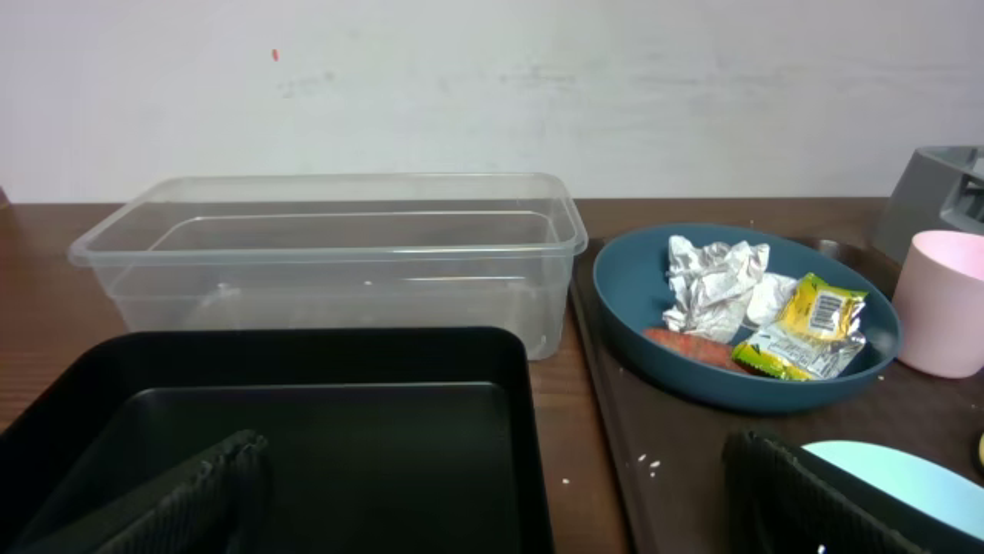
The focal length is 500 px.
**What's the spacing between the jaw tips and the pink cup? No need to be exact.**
36 centimeters

